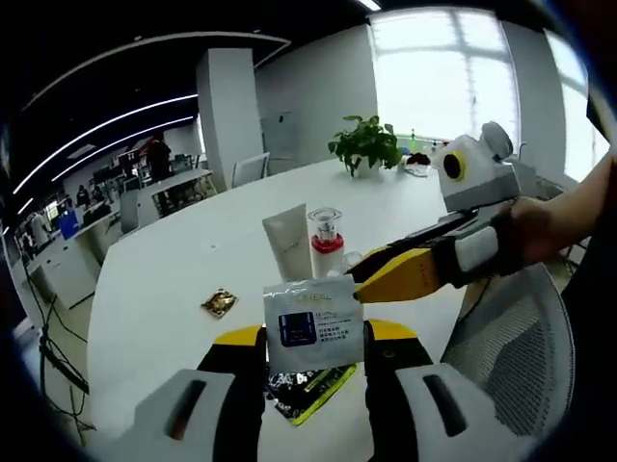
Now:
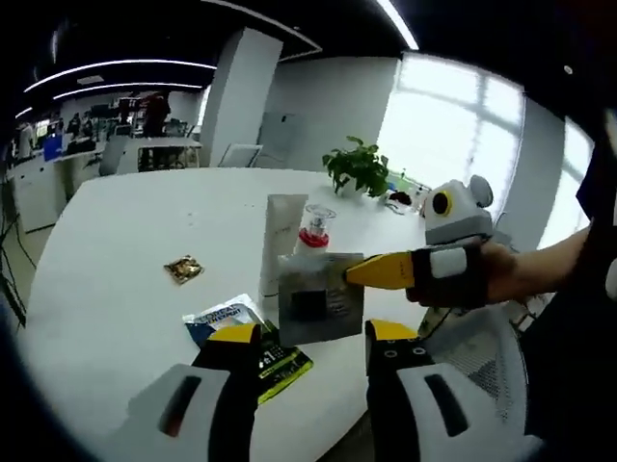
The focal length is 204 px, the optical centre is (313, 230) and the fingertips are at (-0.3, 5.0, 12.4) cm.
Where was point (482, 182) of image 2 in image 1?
[495, 128]
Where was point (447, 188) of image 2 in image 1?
[456, 147]
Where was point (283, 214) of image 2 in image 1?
[283, 233]
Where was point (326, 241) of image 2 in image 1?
[341, 241]
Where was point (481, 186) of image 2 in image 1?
[495, 132]
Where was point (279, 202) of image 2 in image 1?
[275, 223]
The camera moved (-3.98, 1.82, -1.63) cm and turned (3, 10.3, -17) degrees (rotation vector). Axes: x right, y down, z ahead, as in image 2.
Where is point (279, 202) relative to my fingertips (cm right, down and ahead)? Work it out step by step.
Match in image 1: (275, 223)
Lens distortion: small
With the camera's turn undone = (275, 223) rotated by (-3, -10.3, 17) degrees = (238, 217)
Shift in x = 238 - 279 = -41 px
Pixels from centre = 238 - 313 = -75 px
Depth = (focal length * move right - pixels from centre * move ahead) / shift = (204 * (-3.98) - (-75) * (-1.63)) / (-41) = (-811.92 - 122.25) / (-41) = -934.17 / (-41) = 22.8 cm
Right of the camera = (x - centre x) * depth / focal length = (279 - 313) * 22.8 / 204 = -3.8 cm
Down from the camera = (y - centre y) * depth / focal length = (202 - 230) * 22.8 / 204 = -3.1 cm
Offset = (right, down, depth) - fingertips = (-3.8, -3.1, 22.8) - (-0.3, 5.0, 12.4) = (-3.5, -8.1, 10.4) cm
Between the fingers? no
